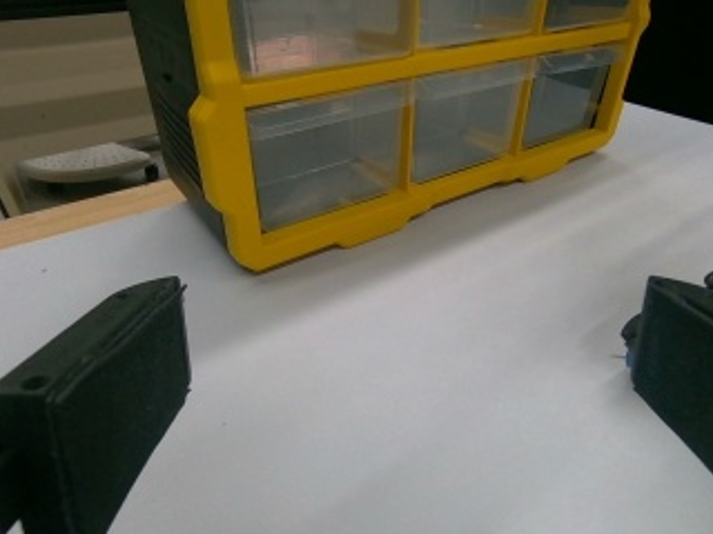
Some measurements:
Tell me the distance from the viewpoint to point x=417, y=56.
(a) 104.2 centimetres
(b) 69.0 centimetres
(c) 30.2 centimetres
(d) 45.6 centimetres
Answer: c
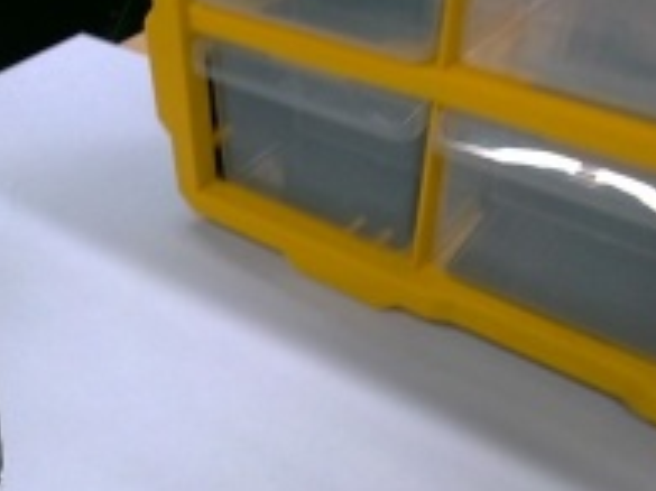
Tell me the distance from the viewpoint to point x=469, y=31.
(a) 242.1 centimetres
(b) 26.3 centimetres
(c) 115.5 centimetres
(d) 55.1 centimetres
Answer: b
